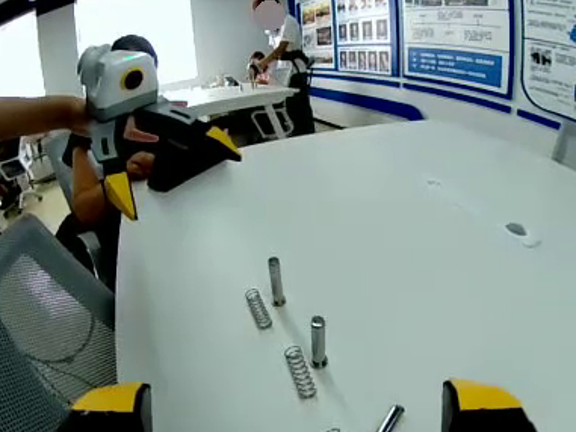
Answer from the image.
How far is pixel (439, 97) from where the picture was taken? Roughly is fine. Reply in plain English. That's 2.4 meters.
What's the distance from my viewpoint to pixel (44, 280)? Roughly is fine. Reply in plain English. 0.3 meters.
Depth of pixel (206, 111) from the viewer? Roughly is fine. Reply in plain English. Estimated at 2.2 meters.
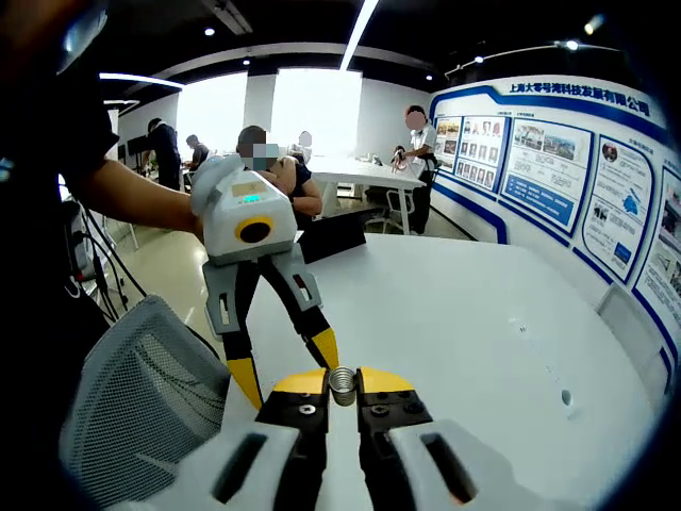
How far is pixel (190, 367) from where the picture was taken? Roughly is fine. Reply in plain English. That's 0.2 meters.
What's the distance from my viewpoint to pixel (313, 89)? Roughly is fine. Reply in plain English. 3.3 meters.
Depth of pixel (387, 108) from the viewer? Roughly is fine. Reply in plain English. Estimated at 3.6 meters.
